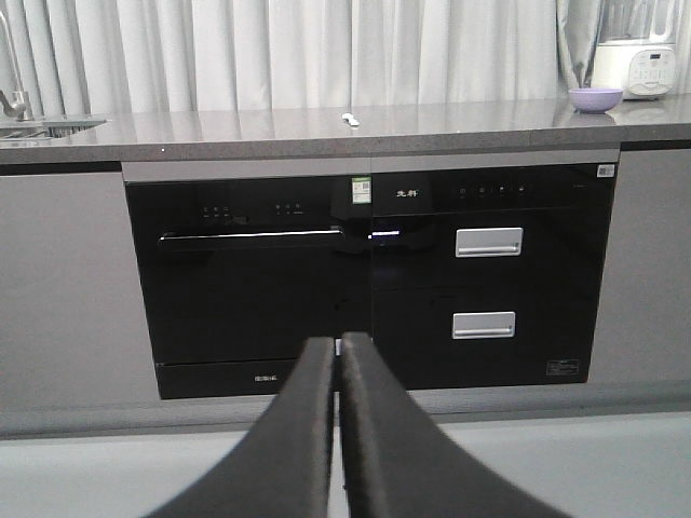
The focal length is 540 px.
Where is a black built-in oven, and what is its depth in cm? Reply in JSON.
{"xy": [469, 269], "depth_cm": 138.4}
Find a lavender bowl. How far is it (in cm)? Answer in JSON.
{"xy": [588, 99], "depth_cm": 141.0}
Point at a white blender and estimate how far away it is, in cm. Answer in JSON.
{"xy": [634, 51], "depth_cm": 160.5}
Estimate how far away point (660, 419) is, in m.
1.525
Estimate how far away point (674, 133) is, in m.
1.253
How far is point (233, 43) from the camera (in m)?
1.782
